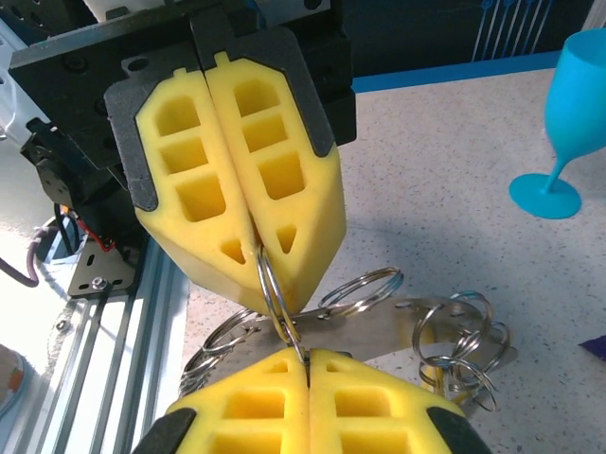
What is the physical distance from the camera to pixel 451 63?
67.3 centimetres

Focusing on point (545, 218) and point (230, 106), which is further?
point (545, 218)

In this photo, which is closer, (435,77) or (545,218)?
(545,218)

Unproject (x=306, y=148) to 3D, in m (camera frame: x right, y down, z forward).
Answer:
(0.000, -0.020, 0.090)

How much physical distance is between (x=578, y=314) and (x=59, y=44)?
15.89 inches

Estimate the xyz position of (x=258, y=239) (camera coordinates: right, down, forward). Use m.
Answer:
(-0.011, 0.002, 0.086)

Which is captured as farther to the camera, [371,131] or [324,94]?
[371,131]

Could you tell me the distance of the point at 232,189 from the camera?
8.7 centimetres

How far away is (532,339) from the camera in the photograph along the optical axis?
0.315 metres

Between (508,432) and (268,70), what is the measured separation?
0.303 metres

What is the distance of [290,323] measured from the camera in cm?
8.5

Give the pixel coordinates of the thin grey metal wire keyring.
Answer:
[268, 280]

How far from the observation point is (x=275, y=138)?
9.5 cm

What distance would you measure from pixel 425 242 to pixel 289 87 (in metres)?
0.331

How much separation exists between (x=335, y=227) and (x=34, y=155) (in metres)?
0.343

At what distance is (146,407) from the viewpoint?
30.6 cm

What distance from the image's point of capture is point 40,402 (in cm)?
31.2

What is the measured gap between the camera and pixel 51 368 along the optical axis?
0.331m
